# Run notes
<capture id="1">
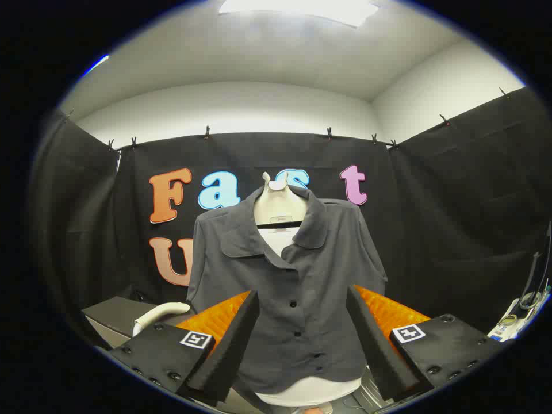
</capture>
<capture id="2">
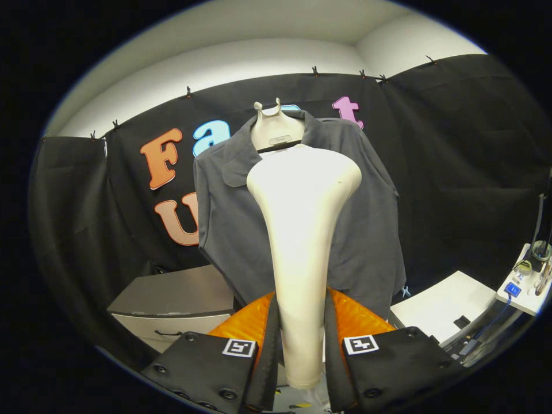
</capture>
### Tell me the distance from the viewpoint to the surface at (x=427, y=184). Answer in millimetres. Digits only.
895

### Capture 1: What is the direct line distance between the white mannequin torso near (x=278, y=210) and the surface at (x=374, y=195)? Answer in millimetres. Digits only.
1007

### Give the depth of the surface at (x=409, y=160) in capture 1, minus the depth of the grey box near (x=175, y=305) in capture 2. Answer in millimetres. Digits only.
713

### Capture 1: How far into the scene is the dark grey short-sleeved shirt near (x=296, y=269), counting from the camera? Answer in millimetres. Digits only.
366

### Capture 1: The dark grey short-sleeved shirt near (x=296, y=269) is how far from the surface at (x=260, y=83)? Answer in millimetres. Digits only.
2197

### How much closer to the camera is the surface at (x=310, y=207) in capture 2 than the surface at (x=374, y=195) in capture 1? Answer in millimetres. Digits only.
1059

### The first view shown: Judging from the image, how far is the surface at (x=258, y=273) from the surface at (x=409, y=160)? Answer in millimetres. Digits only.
1419

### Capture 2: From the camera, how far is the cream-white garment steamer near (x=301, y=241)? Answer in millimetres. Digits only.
114

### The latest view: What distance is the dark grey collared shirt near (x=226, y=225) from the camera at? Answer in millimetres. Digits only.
385

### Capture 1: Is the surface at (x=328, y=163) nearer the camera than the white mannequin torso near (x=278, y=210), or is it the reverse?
white mannequin torso near (x=278, y=210)

